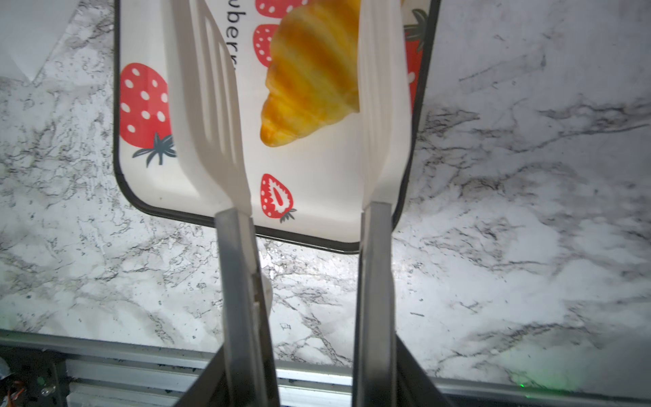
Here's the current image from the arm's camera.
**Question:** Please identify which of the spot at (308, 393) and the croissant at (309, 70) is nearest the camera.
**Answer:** The croissant at (309, 70)

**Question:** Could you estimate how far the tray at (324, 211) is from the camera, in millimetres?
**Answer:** 202 mm

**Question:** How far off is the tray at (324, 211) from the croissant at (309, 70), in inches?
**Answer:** 4.1 in

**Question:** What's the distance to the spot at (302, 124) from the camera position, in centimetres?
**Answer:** 16.5 cm

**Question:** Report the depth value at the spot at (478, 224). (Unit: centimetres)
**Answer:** 18.6 cm

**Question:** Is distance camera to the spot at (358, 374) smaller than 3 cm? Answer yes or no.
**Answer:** No

